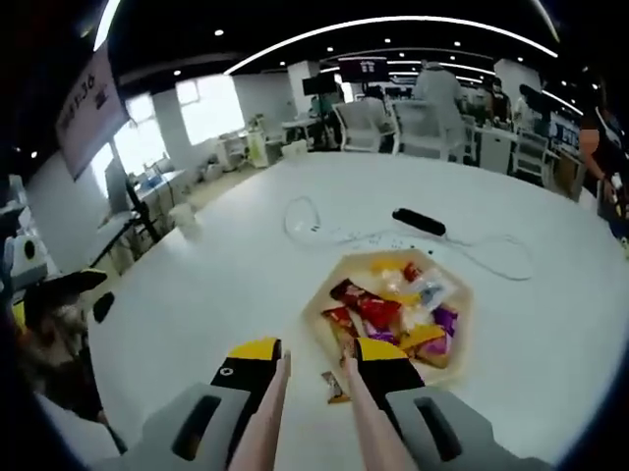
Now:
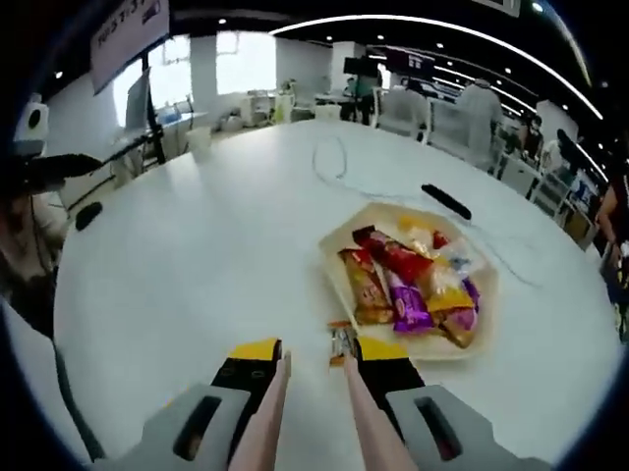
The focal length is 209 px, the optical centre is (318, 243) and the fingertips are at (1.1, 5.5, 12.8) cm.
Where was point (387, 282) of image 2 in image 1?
[365, 331]
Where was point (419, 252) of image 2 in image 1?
[389, 296]
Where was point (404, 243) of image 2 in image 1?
[375, 292]
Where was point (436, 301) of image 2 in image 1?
[407, 340]
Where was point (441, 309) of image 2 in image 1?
[413, 345]
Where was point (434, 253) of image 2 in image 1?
[406, 290]
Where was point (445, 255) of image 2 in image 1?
[417, 288]
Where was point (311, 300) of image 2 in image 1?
[306, 357]
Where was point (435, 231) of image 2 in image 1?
[408, 264]
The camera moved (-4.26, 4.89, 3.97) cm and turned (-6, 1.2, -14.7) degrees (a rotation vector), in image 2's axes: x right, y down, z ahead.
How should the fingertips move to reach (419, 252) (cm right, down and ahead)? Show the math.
Match in image 1: (389, 296)
Lens distortion: too large to triangulate
Depth by eye ≈ 21.1 cm
Right of the camera ≈ 11.1 cm
Down from the camera ≈ 1.1 cm
From the fingertips = (right, down, depth) − fingertips = (11.1, 1.1, 21.1) − (1.1, 5.5, 12.8) = (10.0, -4.4, 8.3) cm
Between the fingers? no
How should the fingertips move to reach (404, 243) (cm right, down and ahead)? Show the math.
Match in image 1: (375, 292)
Lens distortion: too large to triangulate
Depth by eye ≈ 22.6 cm
Right of the camera ≈ 9.9 cm
Down from the camera ≈ 0.1 cm
From the fingertips = (right, down, depth) − fingertips = (9.9, 0.1, 22.6) − (1.1, 5.5, 12.8) = (8.8, -5.4, 9.8) cm
Between the fingers? no
